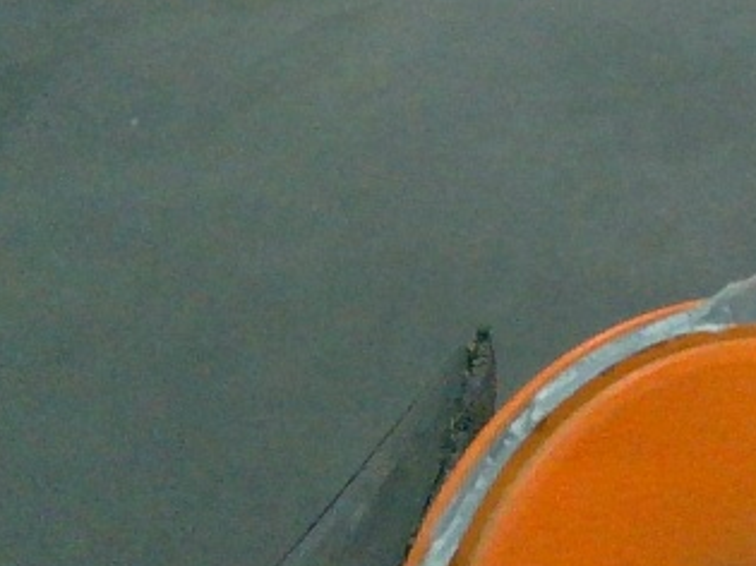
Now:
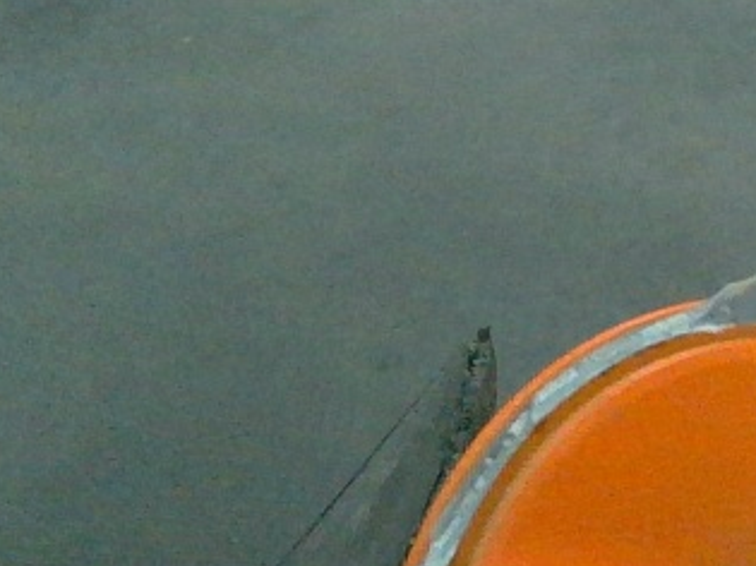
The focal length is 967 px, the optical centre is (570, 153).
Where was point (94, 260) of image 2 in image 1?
[70, 388]
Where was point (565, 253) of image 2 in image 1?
[549, 345]
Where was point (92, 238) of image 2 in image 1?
[64, 363]
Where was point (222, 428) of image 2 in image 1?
out of view
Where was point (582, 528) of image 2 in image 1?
moved
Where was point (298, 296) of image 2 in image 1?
[288, 414]
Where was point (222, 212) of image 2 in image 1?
[196, 322]
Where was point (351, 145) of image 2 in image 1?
[320, 234]
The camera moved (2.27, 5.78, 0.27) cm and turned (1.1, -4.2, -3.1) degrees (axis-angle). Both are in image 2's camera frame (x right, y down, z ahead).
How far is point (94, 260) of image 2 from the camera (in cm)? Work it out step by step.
In image 1: (70, 388)
Lens distortion: small
With the camera's turn undone = (70, 388) rotated by (-1.1, 4.2, 3.1) degrees = (143, 375)
Disparity in y = 375 - 260 = 115 px
Pixels from centre = 375 - 153 = 222 px
Depth = (focal length * move down - pixels from centre * move ahead) / disparity = (967 * 5.78 - 222 * 0.27) / 115 = (5589.26 - 59.94) / 115 = 5529.32 / 115 = 48.1 cm
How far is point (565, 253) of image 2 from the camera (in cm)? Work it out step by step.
In image 1: (549, 345)
Lens distortion: small
With the camera's turn undone = (549, 345) rotated by (-1.1, 4.2, 3.1) degrees = (609, 365)
Disparity in y = 365 - 253 = 112 px
Pixels from centre = 365 - 153 = 212 px
Depth = (focal length * move down - pixels from centre * move ahead) / disparity = (967 * 5.78 - 212 * 0.27) / 112 = (5589.26 - 57.24) / 112 = 5532.02 / 112 = 49.4 cm
